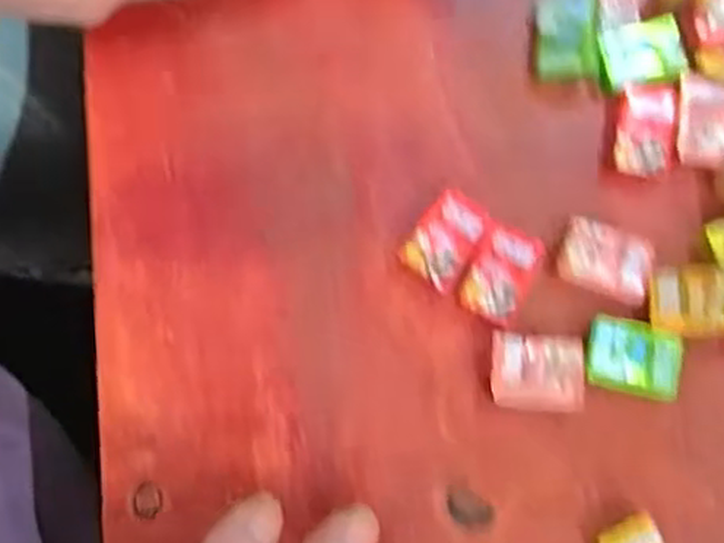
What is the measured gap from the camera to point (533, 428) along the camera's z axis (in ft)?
0.79

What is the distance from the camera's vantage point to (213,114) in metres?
0.26

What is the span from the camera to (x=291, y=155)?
0.26 m

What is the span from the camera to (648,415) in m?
0.24

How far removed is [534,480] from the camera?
24.0 centimetres

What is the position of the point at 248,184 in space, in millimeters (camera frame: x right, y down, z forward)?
(-34, -26, 258)

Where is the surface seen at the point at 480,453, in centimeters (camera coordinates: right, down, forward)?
(3.3, 5.0, 24.0)

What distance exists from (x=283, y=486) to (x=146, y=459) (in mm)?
39

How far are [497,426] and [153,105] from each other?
13.6 cm

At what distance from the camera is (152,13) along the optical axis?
0.26 meters

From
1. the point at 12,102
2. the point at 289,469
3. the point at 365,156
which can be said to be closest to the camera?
the point at 289,469

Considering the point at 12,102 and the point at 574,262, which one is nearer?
the point at 574,262

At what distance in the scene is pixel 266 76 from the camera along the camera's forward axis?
261 millimetres

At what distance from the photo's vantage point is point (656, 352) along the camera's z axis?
0.783 feet

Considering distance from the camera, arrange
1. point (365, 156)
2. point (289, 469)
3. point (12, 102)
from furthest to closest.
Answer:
point (12, 102) > point (365, 156) > point (289, 469)

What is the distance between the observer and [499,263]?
0.24m

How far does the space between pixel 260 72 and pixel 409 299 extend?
0.269 feet

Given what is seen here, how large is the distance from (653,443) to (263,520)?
11.0 centimetres

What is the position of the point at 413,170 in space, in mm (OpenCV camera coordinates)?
(16, -31, 261)

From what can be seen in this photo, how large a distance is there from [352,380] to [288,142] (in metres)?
0.07

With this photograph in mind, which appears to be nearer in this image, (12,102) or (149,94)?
(149,94)

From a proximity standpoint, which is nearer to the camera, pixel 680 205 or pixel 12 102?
pixel 680 205

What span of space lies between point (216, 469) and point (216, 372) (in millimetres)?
27
